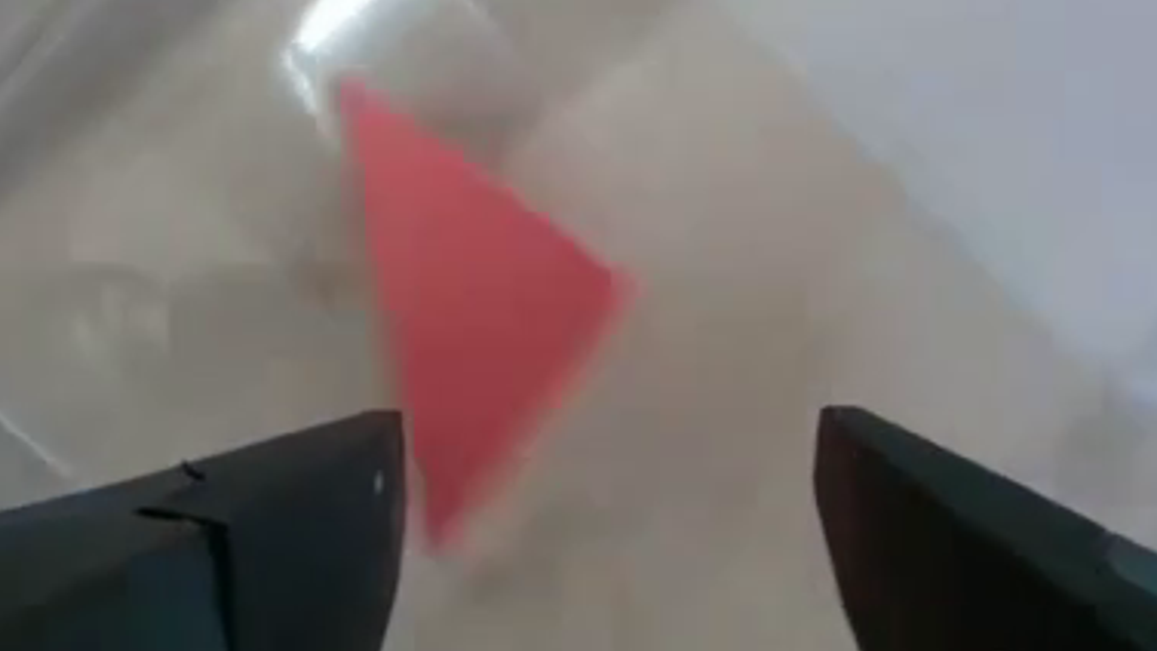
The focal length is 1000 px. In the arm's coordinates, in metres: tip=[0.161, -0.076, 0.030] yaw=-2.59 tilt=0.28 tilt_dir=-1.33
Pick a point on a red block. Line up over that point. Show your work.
Red block: pixel (495, 293)
Where the gripper would land: (566, 385)
Error right in the image ≈ -0.011 m
Error up in the image ≈ 0.015 m
Image right, in the arm's axes = (cos(yaw), sin(yaw)) = (cos(-2.59), sin(-2.59)) = (-0.852, -0.524)
Image up, in the arm's axes = (-sin(yaw), cos(yaw)) = (0.524, -0.852)
Move = error right * image right + error up * image up = -0.011 * (-0.852, -0.524) + 0.015 * (0.524, -0.852) = (0.017, -0.007) m
Target = tip + move = (0.161, -0.076) + (0.017, -0.007) = (0.178, -0.083) m
Distance to move = sqrt(0.017^2 + (-0.007)^2) = 0.018 m
Already lined up (within 0.02 m)? 0.018 < 0.02, so yes
